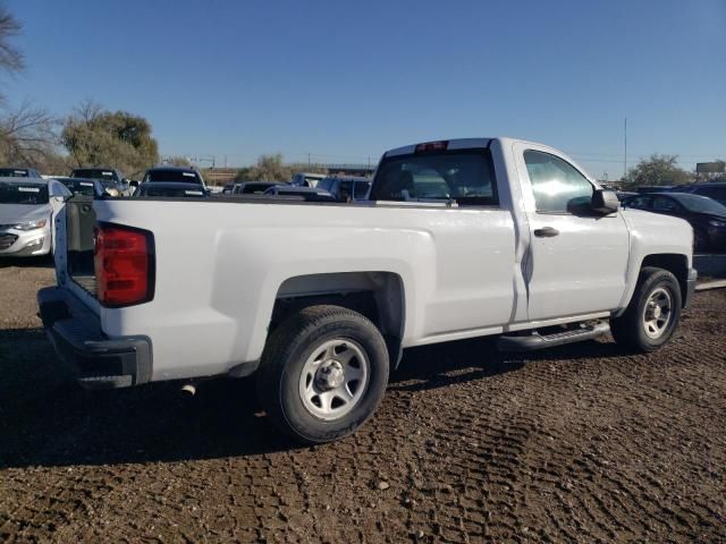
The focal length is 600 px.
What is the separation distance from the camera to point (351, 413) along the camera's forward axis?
12.6 feet

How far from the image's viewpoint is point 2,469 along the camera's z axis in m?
3.38

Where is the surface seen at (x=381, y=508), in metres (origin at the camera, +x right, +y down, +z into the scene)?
(0.10, 1.21, 3.08)

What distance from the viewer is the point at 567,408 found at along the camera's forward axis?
445 centimetres

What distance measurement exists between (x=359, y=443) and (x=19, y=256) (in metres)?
8.88

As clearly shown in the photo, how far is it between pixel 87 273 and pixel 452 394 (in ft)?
9.70

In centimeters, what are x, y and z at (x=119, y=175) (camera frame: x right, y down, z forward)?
(-1032, -411, 2548)

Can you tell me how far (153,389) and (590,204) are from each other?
388 cm

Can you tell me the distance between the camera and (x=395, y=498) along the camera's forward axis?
3.18m

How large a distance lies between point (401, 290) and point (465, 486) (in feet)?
4.28

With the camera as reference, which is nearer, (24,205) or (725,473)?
(725,473)

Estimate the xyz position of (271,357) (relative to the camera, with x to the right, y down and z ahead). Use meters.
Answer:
(-0.53, 0.50, 3.51)

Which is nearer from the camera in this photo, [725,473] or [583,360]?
[725,473]

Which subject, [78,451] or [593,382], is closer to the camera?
[78,451]

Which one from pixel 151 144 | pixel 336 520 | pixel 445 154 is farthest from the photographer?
pixel 151 144

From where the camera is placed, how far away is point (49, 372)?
496 cm

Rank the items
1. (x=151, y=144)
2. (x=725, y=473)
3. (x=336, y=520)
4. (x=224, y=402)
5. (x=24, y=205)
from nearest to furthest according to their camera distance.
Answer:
(x=336, y=520)
(x=725, y=473)
(x=224, y=402)
(x=24, y=205)
(x=151, y=144)

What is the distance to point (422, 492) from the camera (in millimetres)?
3234

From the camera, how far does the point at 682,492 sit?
3.29m

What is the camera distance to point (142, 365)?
3.10 m

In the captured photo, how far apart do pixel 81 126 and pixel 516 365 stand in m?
48.1

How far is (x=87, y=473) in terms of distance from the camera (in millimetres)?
3365

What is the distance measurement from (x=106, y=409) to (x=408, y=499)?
2334 mm
